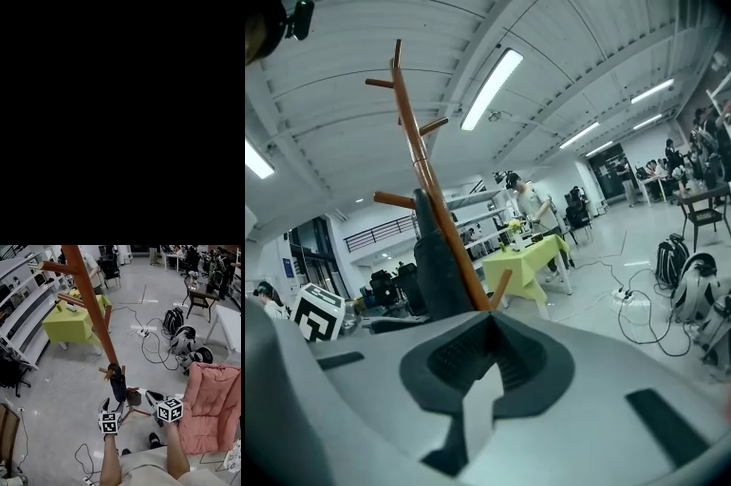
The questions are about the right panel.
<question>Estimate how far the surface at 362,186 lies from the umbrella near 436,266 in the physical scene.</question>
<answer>322.9 centimetres.</answer>
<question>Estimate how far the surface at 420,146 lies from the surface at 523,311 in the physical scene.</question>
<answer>178.5 centimetres.</answer>
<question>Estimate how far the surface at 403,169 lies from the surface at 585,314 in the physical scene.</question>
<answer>348.4 centimetres.</answer>
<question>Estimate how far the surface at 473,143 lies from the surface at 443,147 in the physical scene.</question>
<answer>59.7 centimetres.</answer>
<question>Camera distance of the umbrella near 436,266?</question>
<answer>18.2 centimetres.</answer>
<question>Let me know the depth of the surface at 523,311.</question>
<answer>159.3 centimetres.</answer>
